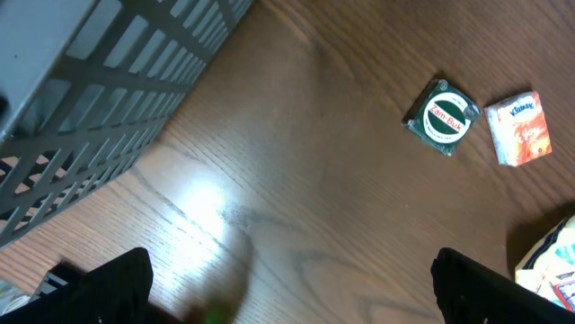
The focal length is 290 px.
tool-frame move to the grey basket at (92, 103) (centimeters; count right and down and forward as positive): (-9.7, -3.5, 7.1)
the small orange Kleenex pack at (516, 116) ahead of fingertips along the gripper's pointing direction (centimeters): 24.1
left/right shift for the small orange Kleenex pack at (516, 116) (centimeters; use signs: + is right): 25.2
